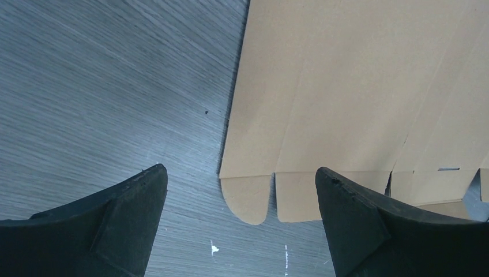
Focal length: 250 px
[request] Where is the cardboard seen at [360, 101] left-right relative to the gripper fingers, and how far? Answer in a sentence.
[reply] It's 12.8 centimetres right.
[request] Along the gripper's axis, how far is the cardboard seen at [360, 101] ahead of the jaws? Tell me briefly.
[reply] Still 12.2 centimetres.
